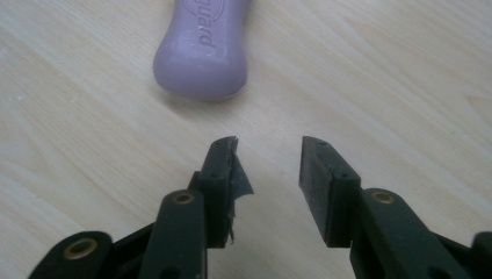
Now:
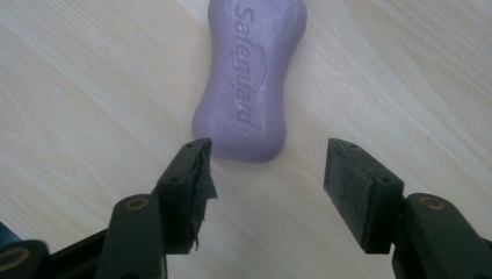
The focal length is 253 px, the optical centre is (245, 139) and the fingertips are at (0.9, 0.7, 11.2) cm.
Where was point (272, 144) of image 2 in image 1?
[234, 68]
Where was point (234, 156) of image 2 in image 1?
[197, 82]
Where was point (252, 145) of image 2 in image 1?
[215, 67]
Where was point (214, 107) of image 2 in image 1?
[177, 33]
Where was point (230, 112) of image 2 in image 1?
[192, 35]
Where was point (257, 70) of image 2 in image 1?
[217, 3]
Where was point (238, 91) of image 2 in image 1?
[200, 19]
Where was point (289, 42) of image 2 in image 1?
out of view
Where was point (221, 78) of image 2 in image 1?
[183, 9]
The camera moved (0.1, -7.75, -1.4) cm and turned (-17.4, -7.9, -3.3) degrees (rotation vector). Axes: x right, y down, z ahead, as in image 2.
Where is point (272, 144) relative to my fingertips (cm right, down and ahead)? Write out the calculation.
Same point in image 1: (234, 68)
Lens distortion: small
Corrected for the turn = (234, 68) rotated by (17.4, 7.9, 3.3) degrees = (277, -26)
Shift in y = -26 - 144 = -170 px
Pixels from centre = -26 - 139 = -165 px
Depth = (focal length × move down - pixels from centre × move ahead) / shift = (253 × (-7.75) - (-165) × (-1.4)) / (-170) = (-1960.75 - 231) / (-170) = -2191.75 / (-170) = 12.9 cm
Right of the camera = (x - centre x) × depth / focal length = (272 - 245) × 12.9 / 253 = 1.4 cm
Down from the camera = (y - centre y) × depth / focal length = (144 - 139) × 12.9 / 253 = 0.3 cm
Offset = (right, down, depth) - fingertips = (1.4, 0.3, 12.9) - (0.9, 0.7, 11.2) = (0.5, -0.4, 1.7) cm
Would closing now pinch that exact spot? no
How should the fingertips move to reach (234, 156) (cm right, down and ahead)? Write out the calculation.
Same point in image 1: (197, 82)
Lens distortion: small
Corrected for the turn = (197, 82) rotated by (17.4, 7.9, 3.3) degrees = (235, -8)
Shift in y = -8 - 156 = -164 px
Pixels from centre = -8 - 139 = -147 px
Depth = (focal length × move down - pixels from centre × move ahead) / shift = (253 × (-7.75) - (-147) × (-1.4)) / (-164) = (-1960.75 - 205.8) / (-164) = -2166.55 / (-164) = 13.2 cm
Right of the camera = (x - centre x) × depth / focal length = (234 - 245) × 13.2 / 253 = -0.6 cm
Down from the camera = (y - centre y) × depth / focal length = (156 - 139) × 13.2 / 253 = 0.9 cm
Offset = (right, down, depth) - fingertips = (-0.6, 0.9, 13.2) - (0.9, 0.7, 11.2) = (-1.5, 0.2, 2.0) cm
Would closing now pinch that exact spot? no
